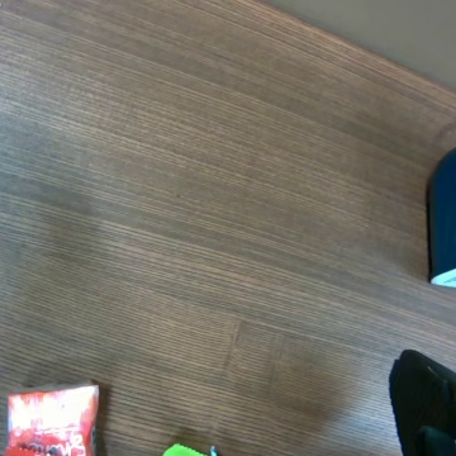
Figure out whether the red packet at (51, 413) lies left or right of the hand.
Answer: Left, judging by the image.
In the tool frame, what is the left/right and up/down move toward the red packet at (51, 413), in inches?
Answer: Shift 3.1in to the left and 5.0in down.
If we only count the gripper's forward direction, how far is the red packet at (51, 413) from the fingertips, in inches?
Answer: About 3.7in, forward only.
